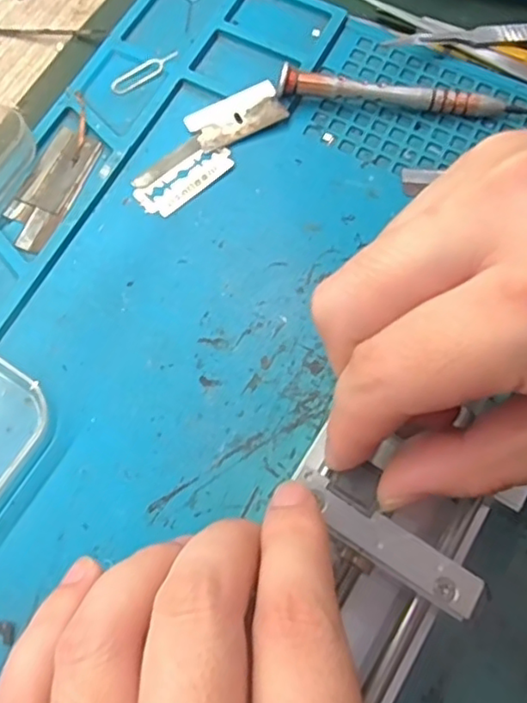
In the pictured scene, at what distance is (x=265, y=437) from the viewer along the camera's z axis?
0.706 feet

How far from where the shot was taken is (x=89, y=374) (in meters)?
0.217

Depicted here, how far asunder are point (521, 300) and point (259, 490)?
0.116 metres

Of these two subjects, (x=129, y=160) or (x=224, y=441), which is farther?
(x=129, y=160)

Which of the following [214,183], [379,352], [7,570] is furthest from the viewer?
[214,183]

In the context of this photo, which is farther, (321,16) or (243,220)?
(321,16)

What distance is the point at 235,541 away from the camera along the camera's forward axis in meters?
0.153

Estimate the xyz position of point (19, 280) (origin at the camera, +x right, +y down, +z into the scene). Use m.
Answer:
(-0.092, -0.027, 0.221)

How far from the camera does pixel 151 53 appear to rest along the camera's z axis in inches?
10.36

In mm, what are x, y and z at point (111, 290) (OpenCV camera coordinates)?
(-58, -24, 228)

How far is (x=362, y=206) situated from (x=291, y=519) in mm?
137

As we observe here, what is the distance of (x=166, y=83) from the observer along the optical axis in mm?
257

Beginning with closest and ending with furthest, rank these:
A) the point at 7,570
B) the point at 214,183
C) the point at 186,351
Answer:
the point at 7,570 → the point at 186,351 → the point at 214,183

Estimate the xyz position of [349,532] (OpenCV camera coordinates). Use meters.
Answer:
(0.023, 0.049, 0.177)

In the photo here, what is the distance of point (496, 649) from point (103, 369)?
0.153 m

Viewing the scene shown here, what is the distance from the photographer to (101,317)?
224 millimetres

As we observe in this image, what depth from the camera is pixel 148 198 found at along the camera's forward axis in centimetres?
24.1

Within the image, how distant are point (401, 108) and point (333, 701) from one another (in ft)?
0.738

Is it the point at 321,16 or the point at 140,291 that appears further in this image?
the point at 321,16

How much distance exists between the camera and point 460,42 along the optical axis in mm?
272

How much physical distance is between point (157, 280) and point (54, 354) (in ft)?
0.155

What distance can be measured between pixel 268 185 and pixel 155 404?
10.0cm

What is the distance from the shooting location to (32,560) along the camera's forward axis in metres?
0.196
